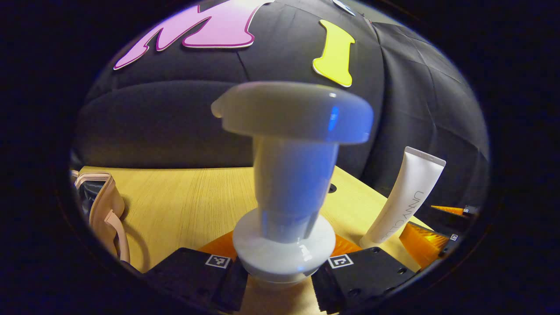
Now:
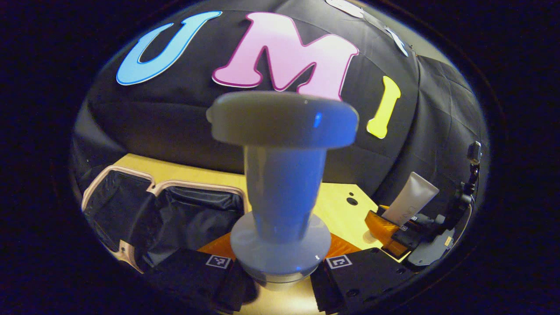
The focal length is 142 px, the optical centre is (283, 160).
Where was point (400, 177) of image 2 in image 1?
[391, 145]
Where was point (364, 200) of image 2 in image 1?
[347, 183]
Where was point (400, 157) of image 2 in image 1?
[384, 120]
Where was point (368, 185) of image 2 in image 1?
[352, 163]
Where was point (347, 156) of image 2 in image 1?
hidden
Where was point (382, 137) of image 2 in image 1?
[347, 85]
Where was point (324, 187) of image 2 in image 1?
hidden
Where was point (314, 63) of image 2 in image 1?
[210, 15]
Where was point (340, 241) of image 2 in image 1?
on the gripper
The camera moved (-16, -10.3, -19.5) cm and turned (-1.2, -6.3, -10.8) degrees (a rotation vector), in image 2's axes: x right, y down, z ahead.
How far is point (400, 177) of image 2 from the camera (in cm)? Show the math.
Same point in image 1: (391, 145)
Lens distortion: too large to triangulate
Depth ~ 63.0 cm
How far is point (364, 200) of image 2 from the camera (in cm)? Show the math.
Same point in image 1: (347, 183)
Lens distortion: too large to triangulate
Depth ~ 55.6 cm
